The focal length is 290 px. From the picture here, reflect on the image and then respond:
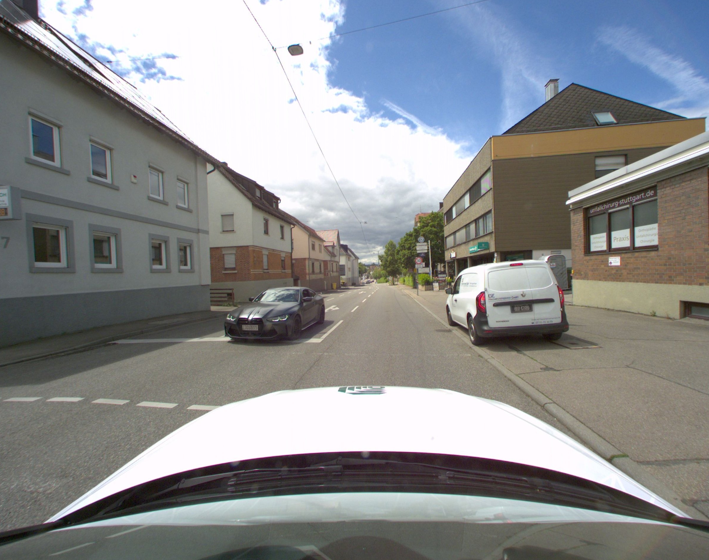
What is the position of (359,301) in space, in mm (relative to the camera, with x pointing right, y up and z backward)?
(376, -1520, -20750)

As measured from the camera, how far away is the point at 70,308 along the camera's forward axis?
9197mm

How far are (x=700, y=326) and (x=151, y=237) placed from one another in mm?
17945

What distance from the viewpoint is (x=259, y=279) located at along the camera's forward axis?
22.7 meters

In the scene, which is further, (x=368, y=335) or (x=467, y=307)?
(x=368, y=335)

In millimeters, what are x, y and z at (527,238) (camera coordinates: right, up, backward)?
(11889, 2827, -19579)

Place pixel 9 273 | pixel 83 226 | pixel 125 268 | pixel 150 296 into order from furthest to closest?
pixel 150 296, pixel 125 268, pixel 83 226, pixel 9 273

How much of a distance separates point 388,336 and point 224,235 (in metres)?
18.2

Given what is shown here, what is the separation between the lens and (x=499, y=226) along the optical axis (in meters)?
19.8

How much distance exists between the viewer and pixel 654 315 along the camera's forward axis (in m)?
8.12

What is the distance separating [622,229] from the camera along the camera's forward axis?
933 cm

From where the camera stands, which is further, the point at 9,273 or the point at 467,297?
the point at 9,273

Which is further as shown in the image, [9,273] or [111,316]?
[111,316]

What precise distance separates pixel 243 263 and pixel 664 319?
72.7 ft

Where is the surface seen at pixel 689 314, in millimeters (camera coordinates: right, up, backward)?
(8624, -862, -7307)

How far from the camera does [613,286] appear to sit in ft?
31.4

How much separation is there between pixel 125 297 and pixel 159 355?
21.3 ft

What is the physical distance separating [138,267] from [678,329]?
1704 centimetres

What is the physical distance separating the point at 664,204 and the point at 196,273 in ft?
60.8

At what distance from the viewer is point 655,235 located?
8133 millimetres

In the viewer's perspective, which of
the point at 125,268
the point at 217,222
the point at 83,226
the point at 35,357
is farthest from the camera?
the point at 217,222

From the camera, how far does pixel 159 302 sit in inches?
502

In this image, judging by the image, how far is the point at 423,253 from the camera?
3156 cm
